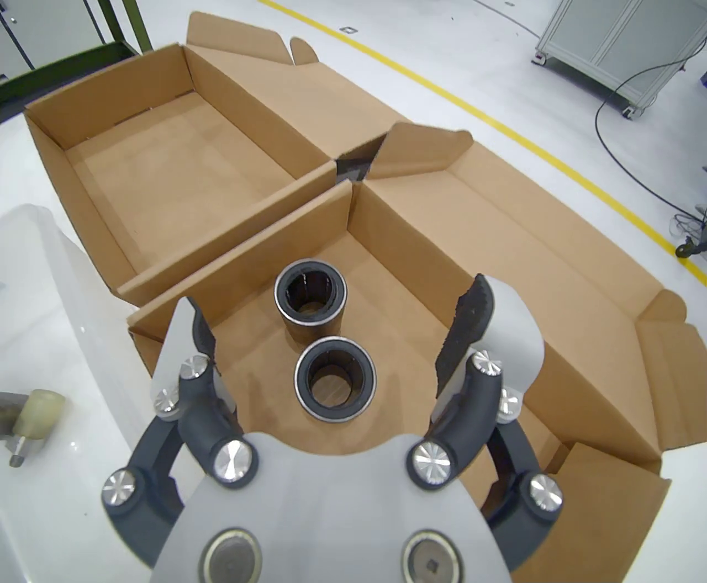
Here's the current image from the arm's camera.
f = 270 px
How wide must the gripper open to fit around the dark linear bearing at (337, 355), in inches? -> 2.0 in
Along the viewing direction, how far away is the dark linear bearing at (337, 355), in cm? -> 18.3 cm
